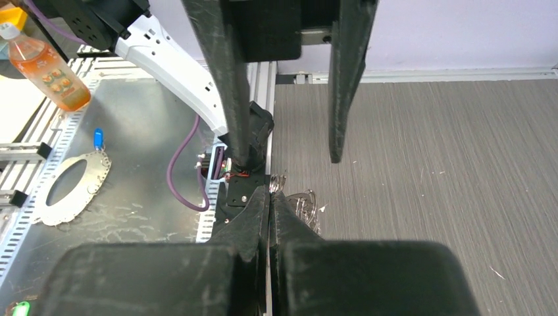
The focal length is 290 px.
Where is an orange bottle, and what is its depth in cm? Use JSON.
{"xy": [35, 58], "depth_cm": 56.8}
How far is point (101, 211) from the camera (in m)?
0.551
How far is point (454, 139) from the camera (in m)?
0.579
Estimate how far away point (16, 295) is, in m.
0.481
